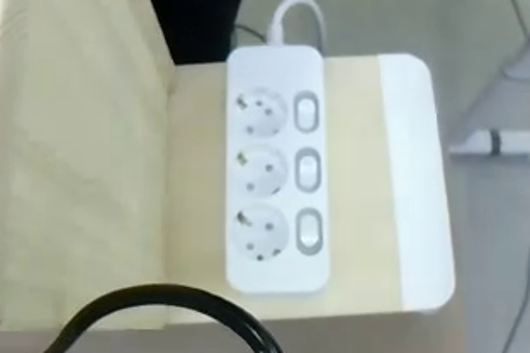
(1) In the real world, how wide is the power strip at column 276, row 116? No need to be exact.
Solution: From the image, the width of the power strip at column 276, row 116 is estimated at 7 cm.
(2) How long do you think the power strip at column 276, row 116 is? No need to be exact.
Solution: The overall length of the power strip at column 276, row 116 works out to 17 cm.
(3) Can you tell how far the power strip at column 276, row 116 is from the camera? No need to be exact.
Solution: Looking through the camera, the power strip at column 276, row 116 is about 41 cm away.
